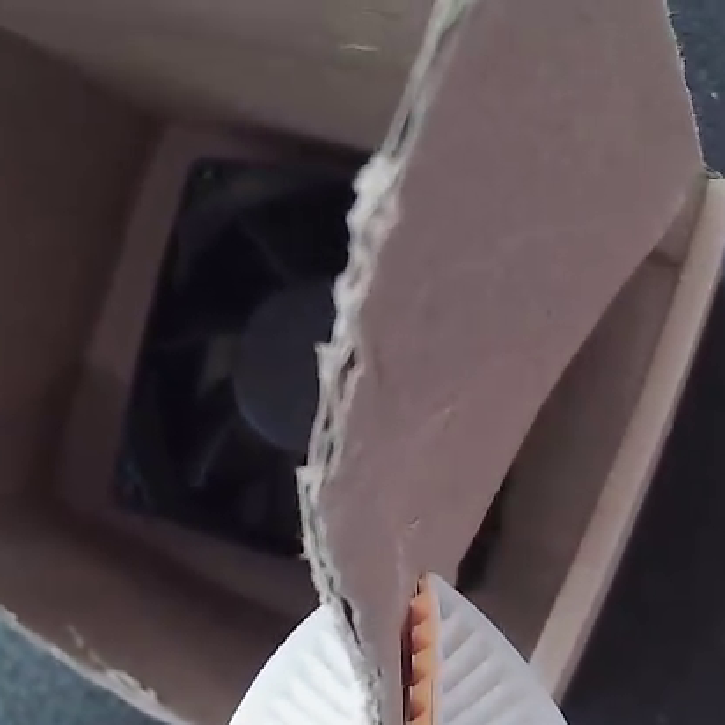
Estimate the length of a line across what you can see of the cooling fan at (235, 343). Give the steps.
Real size ≈ 9.3 cm
Edges: (206, 528), (263, 166)
Size in pixels = √((263 − 206)² + (528 − 166)²) = 366 px
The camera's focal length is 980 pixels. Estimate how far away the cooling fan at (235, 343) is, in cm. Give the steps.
Distance from the camera = focal length × real size / size in pixels = 980 × 9.3 / 366 = 24.9 cm
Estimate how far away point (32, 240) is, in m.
0.243
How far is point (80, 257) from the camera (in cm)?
26.5
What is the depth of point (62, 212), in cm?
24.9
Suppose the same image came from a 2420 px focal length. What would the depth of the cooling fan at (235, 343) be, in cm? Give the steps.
Distance from the camera = focal length × real size / size in pixels = 2420 × 9.3 / 366 = 61.5 cm
